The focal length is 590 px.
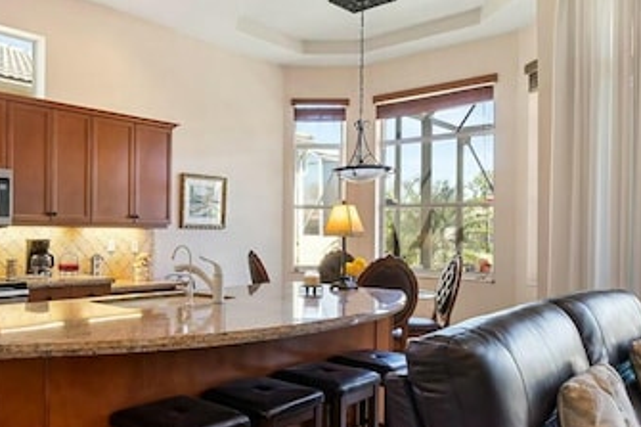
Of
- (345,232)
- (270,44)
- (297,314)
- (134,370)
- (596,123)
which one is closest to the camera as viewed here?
(134,370)

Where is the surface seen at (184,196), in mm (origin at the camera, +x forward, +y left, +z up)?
(5996, 1436, 181)

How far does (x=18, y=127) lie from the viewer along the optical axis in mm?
4222

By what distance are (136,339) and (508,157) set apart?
16.8 ft

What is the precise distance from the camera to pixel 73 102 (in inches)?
194

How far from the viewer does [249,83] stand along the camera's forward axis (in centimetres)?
685

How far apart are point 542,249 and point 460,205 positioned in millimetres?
2440

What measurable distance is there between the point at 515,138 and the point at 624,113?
2.38m

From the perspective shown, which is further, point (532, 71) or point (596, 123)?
point (532, 71)

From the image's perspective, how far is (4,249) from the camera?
4.41m

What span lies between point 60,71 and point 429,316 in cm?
461

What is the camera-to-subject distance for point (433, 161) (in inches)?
277

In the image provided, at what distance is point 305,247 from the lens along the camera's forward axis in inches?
292

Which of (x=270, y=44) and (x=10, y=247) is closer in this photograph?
(x=10, y=247)

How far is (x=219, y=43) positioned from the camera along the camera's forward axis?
20.9ft

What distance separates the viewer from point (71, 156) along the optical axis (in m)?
4.64

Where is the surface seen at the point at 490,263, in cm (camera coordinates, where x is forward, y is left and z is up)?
(652, -168, -50)

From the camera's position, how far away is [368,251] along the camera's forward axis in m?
7.31

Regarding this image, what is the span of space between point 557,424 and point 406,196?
5118 mm

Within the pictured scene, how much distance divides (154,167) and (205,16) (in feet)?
5.17

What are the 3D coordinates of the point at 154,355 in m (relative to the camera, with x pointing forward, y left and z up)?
(2.41, 0.71, -0.60)

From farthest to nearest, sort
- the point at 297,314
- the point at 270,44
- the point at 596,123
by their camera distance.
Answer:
1. the point at 270,44
2. the point at 596,123
3. the point at 297,314
